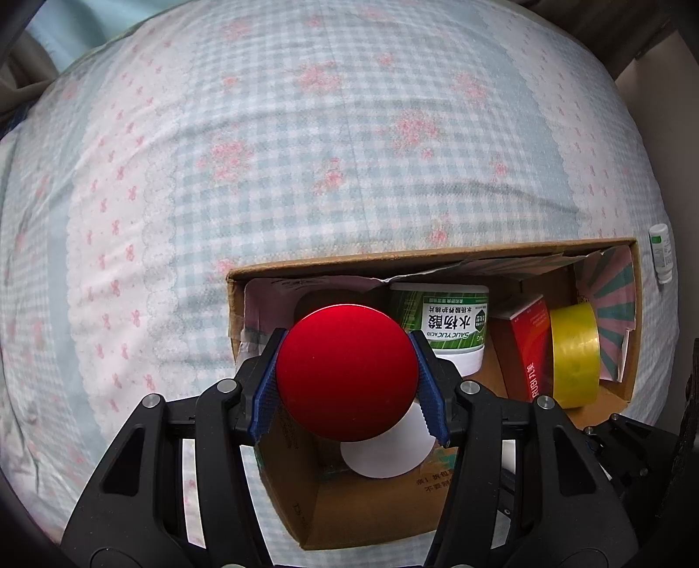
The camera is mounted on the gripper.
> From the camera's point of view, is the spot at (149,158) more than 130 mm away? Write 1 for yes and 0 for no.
1
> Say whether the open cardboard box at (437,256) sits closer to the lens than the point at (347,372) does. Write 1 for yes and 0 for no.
0
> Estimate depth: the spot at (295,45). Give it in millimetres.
220
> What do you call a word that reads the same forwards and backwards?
A palindrome
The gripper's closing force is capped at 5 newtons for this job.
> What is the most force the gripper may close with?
The gripper may close with at most 5 newtons.
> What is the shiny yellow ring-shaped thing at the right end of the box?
It looks like a roll of yellow tape.
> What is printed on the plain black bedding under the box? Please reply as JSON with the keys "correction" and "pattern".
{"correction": "the bedding is not plain black; it is light blue and white with pink", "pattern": "gingham checks with pink flowers"}
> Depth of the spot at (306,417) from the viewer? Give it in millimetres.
85
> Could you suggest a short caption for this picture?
Gripper holding a round red object over a box
